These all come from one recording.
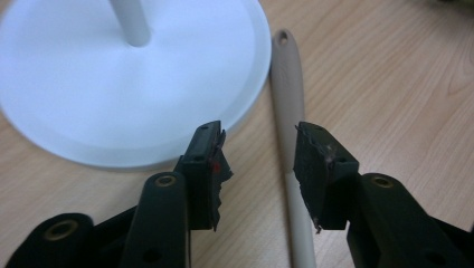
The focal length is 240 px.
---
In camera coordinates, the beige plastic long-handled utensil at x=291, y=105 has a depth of 0.180 m.
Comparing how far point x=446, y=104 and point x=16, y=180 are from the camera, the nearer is point x=16, y=180.
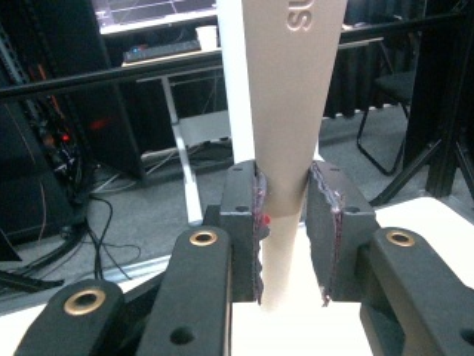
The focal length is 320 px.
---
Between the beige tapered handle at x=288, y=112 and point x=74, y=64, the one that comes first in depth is the beige tapered handle at x=288, y=112.
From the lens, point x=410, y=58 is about 1.670 m away.
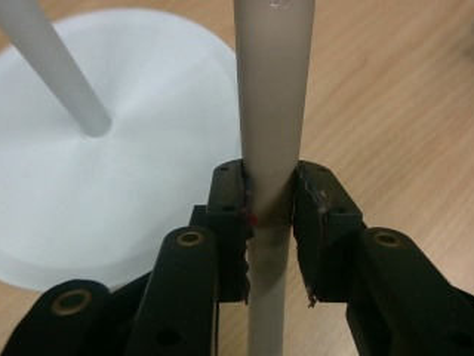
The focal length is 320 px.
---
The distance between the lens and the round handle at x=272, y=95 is 0.078 m.
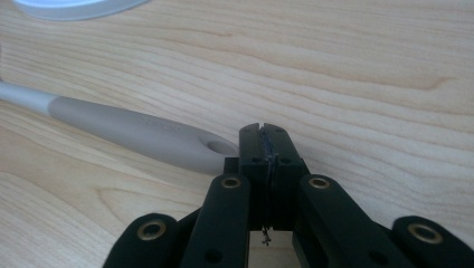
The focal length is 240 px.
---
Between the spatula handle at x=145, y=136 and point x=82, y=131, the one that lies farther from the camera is point x=82, y=131.
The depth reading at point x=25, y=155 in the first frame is 0.167 m.
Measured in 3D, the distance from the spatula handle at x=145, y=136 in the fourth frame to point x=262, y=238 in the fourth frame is 0.062 m.
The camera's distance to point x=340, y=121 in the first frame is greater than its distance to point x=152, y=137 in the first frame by 0.026 m.
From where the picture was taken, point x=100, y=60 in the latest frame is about 0.177 m away.
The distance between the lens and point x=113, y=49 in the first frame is 0.188 m.
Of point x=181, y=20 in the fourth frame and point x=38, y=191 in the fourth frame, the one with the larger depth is point x=181, y=20 in the fourth frame.
